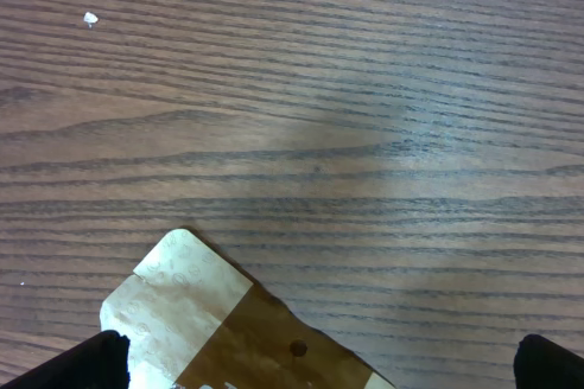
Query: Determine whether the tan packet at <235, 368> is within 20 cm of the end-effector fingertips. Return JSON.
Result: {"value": true}
